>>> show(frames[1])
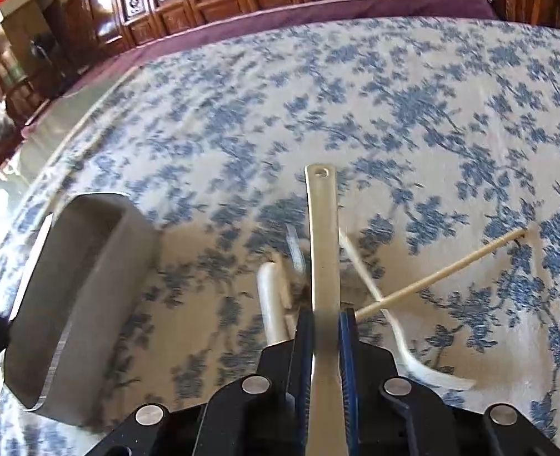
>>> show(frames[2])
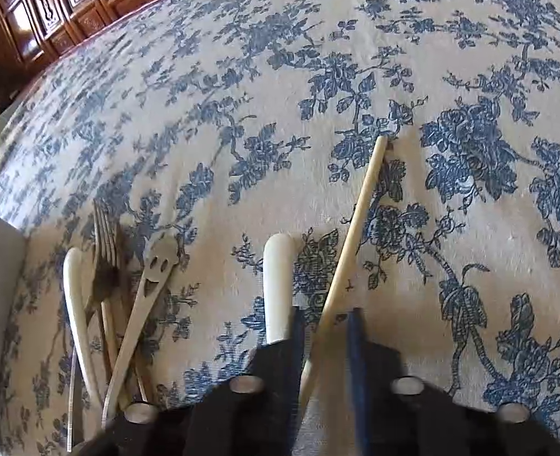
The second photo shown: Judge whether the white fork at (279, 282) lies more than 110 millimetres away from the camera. Yes
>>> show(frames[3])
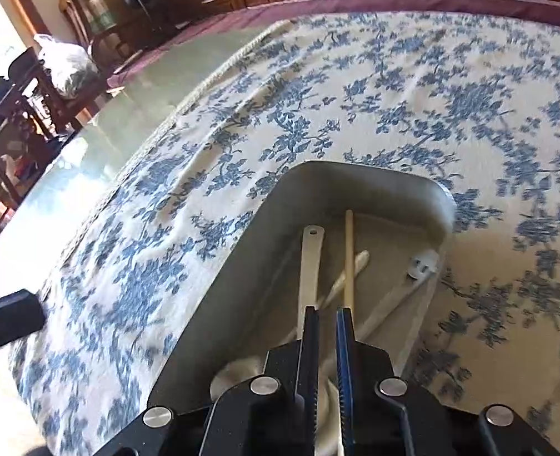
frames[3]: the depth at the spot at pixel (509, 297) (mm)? 182 millimetres
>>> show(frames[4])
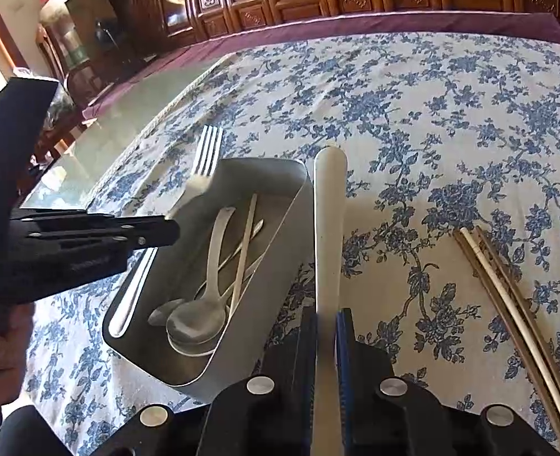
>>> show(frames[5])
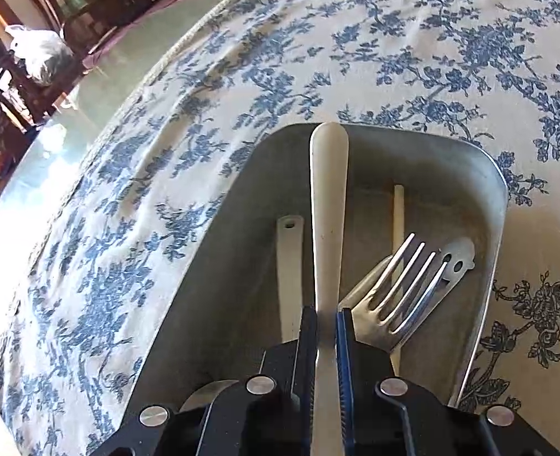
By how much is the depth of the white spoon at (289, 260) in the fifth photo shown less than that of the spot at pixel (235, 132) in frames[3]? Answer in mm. 238 millimetres
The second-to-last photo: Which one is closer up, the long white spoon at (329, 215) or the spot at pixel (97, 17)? The long white spoon at (329, 215)
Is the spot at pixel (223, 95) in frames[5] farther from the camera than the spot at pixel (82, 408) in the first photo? Yes
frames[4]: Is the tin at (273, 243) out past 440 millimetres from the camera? No
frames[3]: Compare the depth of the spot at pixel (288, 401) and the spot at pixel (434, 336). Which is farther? The spot at pixel (434, 336)
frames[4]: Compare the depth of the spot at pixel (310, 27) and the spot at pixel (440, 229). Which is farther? The spot at pixel (310, 27)
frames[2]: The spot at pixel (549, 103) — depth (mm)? 140 millimetres
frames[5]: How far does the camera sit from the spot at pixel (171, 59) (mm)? 436 millimetres
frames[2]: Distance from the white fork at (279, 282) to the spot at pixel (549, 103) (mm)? 177 millimetres
